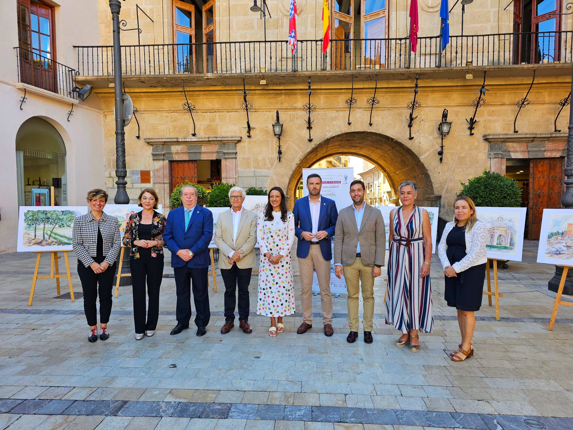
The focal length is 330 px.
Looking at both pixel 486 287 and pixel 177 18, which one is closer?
pixel 486 287

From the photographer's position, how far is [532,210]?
1185 cm

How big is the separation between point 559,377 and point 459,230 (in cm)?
160

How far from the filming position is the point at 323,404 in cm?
272

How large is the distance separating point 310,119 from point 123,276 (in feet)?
26.6

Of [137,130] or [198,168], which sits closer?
[137,130]

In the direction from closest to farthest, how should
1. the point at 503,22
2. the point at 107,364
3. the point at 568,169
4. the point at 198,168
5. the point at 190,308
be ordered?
the point at 107,364 → the point at 190,308 → the point at 568,169 → the point at 503,22 → the point at 198,168

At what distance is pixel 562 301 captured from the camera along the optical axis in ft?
14.1

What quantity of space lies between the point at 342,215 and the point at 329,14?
29.7ft

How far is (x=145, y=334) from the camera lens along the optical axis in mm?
4152

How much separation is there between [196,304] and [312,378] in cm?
182

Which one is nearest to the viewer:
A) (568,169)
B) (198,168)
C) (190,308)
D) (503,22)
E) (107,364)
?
(107,364)

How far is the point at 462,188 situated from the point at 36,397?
1193 centimetres

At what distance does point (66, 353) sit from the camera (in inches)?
145

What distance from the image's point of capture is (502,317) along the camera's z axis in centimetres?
471

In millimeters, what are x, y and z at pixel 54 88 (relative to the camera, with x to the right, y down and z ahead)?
(-7999, -4362, 11391)

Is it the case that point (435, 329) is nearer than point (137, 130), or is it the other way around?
point (435, 329)

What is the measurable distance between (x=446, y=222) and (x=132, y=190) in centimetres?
1098

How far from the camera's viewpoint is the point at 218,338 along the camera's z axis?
4.03 meters

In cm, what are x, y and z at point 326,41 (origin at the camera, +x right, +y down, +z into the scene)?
(122, -531, 1014)

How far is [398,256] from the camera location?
3777 millimetres

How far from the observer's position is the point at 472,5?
36.1 ft

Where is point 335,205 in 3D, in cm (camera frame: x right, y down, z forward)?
(63, -13, 427)
